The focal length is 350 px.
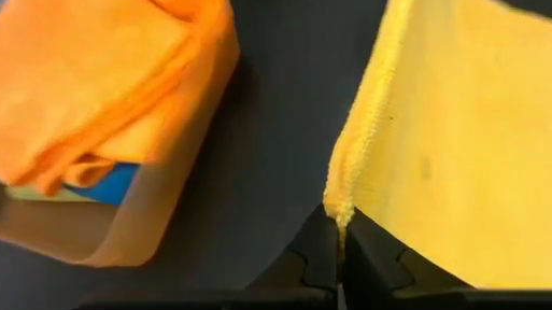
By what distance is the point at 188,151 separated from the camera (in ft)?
1.01

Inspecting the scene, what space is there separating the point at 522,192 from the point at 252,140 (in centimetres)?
22.3

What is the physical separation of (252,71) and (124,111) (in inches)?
5.04

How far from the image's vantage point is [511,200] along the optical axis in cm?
24.1

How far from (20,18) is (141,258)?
0.725ft

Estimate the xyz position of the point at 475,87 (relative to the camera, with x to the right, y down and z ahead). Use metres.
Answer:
(0.172, -0.058, 0.286)

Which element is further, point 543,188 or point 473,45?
point 473,45

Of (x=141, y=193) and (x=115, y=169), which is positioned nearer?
(x=141, y=193)

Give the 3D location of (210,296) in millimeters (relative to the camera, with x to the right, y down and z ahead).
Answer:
(-7, 15, 36)

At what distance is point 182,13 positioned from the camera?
33.1 centimetres

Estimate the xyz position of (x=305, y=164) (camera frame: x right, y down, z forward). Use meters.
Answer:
(0.025, 0.008, 0.299)

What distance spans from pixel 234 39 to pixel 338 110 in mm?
124

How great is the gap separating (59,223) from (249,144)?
17.6 cm

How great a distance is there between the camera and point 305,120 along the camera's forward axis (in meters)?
0.32

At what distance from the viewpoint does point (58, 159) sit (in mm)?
286

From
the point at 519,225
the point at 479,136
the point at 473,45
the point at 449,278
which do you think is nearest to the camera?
the point at 449,278

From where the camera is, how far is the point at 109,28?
1.012 ft

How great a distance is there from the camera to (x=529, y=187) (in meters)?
0.24

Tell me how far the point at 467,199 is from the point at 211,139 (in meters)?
0.23

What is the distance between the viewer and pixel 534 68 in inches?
11.09

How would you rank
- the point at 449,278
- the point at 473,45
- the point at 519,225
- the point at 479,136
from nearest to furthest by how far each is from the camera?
the point at 449,278 → the point at 519,225 → the point at 479,136 → the point at 473,45

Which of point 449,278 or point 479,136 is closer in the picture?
point 449,278

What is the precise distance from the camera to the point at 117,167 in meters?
0.29
